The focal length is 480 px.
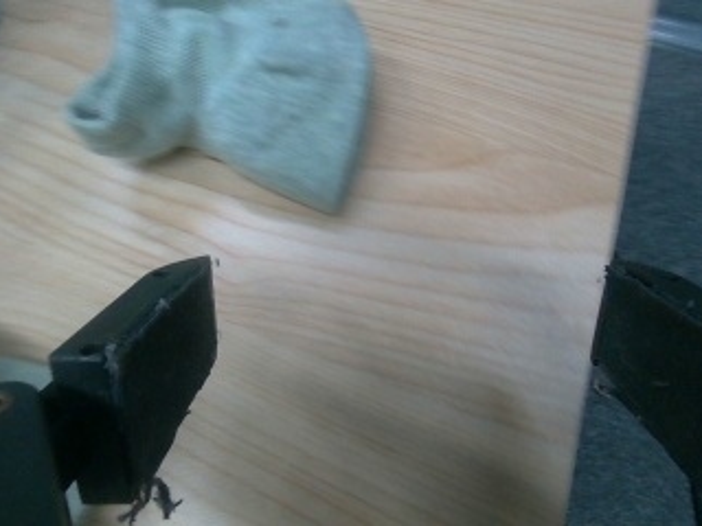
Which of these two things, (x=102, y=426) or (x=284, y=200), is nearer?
(x=102, y=426)

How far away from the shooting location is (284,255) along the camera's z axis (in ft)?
0.47

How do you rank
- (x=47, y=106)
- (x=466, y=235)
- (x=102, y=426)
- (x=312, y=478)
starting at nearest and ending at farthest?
(x=102, y=426)
(x=312, y=478)
(x=466, y=235)
(x=47, y=106)

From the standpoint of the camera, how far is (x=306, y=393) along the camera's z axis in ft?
0.41

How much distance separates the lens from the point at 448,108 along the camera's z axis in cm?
16.6

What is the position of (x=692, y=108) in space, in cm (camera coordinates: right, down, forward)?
(67.1, -30.4, 92.2)

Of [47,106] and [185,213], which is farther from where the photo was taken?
[47,106]

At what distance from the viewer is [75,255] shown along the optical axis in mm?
144

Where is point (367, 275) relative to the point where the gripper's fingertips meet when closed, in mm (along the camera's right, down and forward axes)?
(-5, -3, 26)

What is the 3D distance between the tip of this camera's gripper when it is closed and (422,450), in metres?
0.04

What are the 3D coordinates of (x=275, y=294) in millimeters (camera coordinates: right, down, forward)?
(-22, 9, 136)

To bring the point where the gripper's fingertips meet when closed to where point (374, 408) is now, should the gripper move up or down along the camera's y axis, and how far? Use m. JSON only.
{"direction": "down", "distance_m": 0.031}

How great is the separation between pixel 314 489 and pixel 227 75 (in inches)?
4.41

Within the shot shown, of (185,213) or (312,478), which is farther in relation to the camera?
(185,213)

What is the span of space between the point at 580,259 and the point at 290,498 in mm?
103

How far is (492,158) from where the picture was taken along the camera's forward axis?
156mm

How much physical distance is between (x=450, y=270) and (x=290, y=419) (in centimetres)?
6.1

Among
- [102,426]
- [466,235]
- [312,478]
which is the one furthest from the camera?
[466,235]

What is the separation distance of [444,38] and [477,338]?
11.9cm

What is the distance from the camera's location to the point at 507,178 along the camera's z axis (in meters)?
0.15

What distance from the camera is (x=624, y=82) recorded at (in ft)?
0.56

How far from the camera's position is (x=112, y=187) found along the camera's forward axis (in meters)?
0.15

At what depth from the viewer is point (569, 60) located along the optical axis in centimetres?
17.5

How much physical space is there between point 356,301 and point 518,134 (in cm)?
8.1

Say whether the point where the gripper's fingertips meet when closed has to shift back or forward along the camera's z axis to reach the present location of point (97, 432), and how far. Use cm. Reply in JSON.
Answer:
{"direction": "back", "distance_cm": 4.6}

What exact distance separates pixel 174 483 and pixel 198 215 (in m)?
0.08

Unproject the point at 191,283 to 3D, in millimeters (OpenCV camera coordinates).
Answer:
(-29, 4, 86)
